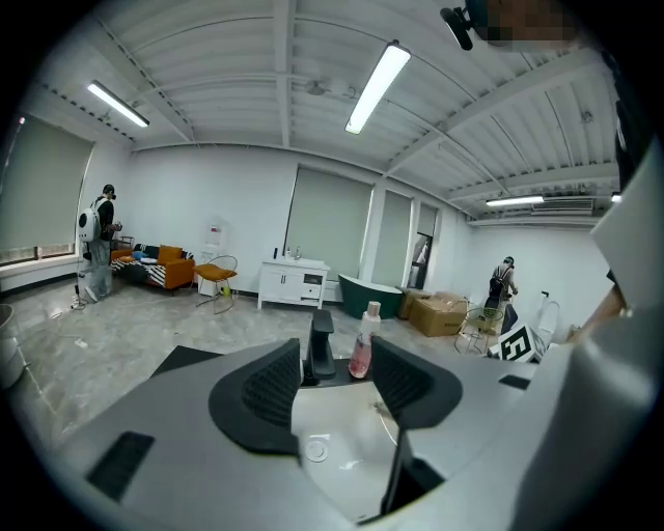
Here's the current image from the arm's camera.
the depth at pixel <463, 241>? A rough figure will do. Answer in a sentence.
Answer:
The estimated depth of pixel <463, 241> from the camera is 3.5 m.
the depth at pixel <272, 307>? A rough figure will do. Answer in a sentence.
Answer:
The estimated depth of pixel <272, 307> from the camera is 2.3 m.
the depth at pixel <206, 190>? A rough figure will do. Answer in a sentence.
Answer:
The estimated depth of pixel <206, 190> from the camera is 2.2 m.
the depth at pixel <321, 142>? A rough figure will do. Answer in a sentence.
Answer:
The estimated depth of pixel <321, 142> from the camera is 2.3 m.
